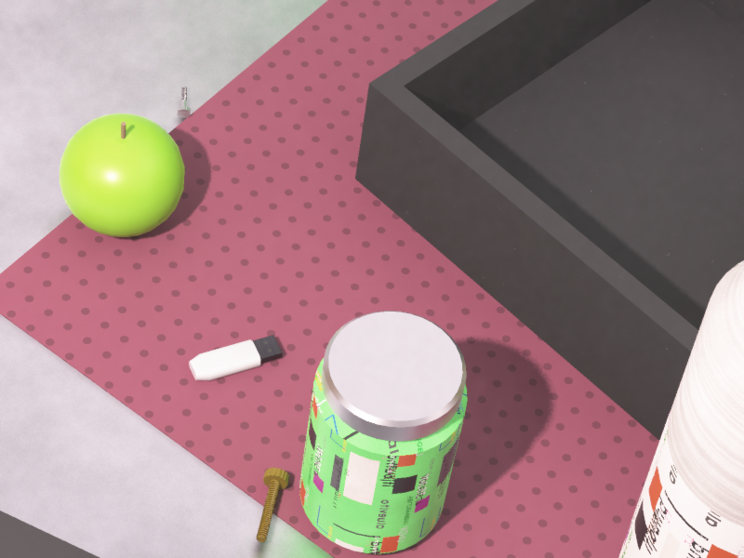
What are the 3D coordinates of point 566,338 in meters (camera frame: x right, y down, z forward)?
(0.098, 0.030, 1.176)

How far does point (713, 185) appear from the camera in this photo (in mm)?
1267

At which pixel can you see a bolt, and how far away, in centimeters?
[274, 484], 111.4 centimeters

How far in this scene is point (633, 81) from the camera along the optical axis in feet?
4.295

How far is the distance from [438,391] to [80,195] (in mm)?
242

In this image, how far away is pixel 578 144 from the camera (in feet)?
4.185

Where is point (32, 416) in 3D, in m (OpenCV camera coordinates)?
(-0.165, 0.067, 1.135)

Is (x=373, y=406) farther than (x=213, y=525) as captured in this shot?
No

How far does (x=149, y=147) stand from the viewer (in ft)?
3.845

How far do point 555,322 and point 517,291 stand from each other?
0.027m

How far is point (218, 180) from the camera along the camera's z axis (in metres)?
1.237

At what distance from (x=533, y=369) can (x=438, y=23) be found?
0.796ft

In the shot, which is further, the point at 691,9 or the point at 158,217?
the point at 691,9

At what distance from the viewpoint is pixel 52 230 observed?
1.206 metres

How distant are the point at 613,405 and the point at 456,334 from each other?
0.088 meters

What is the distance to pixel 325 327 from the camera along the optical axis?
3.887 ft

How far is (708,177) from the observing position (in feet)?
4.168

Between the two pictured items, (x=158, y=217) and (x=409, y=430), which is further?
(x=158, y=217)
